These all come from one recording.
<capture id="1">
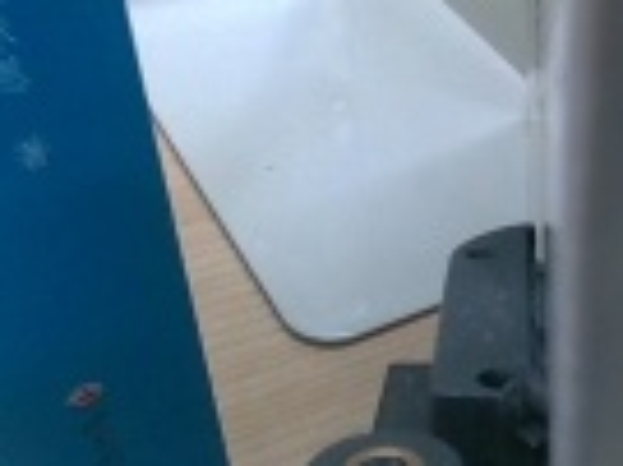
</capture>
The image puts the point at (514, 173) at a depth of 22.0 cm.
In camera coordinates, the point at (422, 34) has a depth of 26.0 cm.
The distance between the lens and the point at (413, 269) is 20.0 cm.
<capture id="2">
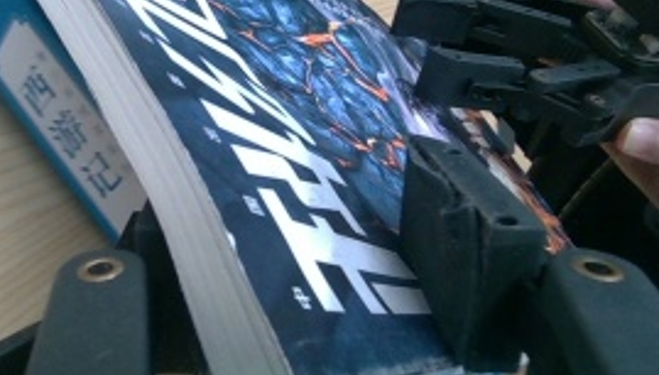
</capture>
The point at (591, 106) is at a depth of 22.1 cm.
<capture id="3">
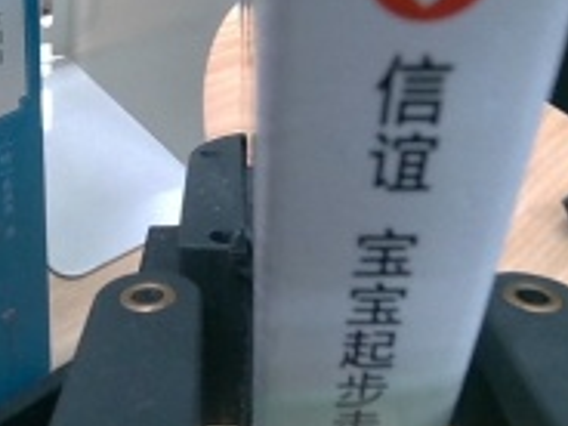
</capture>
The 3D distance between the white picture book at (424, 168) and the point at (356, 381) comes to 2.5 cm.
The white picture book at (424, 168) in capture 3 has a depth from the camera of 5.0 cm.
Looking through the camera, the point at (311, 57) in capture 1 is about 25.4 cm away.
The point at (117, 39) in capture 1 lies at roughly 9.6 cm from the camera.
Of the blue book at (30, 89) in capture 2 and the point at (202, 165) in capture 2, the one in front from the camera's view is the point at (202, 165) in capture 2.
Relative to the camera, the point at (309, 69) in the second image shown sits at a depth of 16.3 cm.
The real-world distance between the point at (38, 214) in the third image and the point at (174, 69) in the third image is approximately 14.1 cm.
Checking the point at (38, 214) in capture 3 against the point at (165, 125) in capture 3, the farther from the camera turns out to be the point at (165, 125) in capture 3.
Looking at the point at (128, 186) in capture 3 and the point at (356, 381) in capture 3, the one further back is the point at (128, 186) in capture 3.
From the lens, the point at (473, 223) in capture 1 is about 20.9 cm away.
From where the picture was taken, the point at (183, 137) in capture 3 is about 31.1 cm away.
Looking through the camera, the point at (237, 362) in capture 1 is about 18.6 cm away.
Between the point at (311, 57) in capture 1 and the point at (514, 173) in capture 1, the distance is 6.3 cm.
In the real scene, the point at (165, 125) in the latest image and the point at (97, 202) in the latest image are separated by 5.3 cm, point to point.
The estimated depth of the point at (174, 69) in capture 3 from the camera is 29.7 cm.
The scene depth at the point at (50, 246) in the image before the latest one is 13.5 cm.
